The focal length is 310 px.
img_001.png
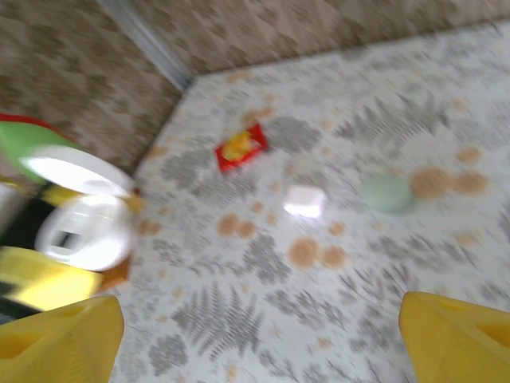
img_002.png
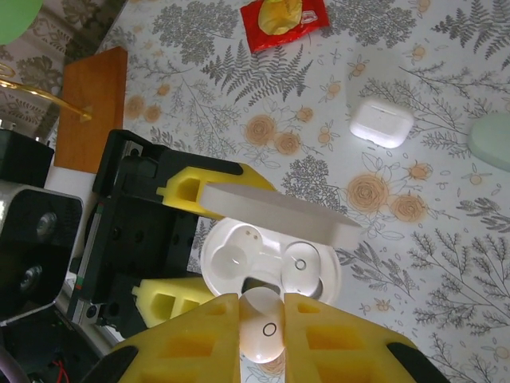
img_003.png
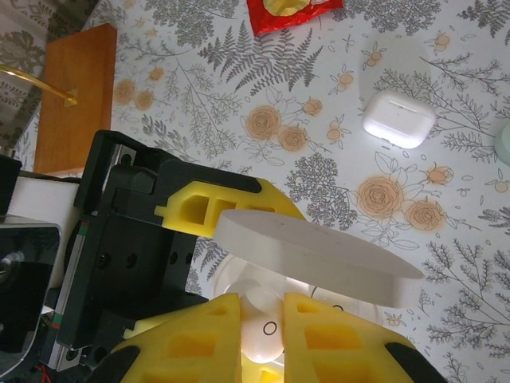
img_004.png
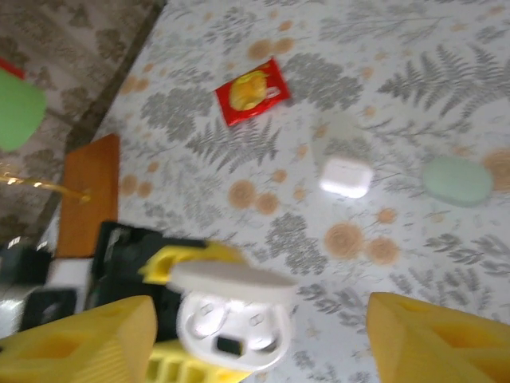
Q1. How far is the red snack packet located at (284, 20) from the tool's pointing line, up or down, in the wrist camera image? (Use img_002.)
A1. 10 centimetres up

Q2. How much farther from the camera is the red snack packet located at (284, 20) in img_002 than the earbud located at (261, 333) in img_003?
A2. 29 centimetres

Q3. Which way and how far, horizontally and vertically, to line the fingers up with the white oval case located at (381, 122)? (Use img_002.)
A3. 13 centimetres right, 0 centimetres up

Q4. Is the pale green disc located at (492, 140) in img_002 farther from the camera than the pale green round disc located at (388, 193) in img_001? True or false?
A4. false

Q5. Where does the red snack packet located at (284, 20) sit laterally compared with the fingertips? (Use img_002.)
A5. 4 centimetres right

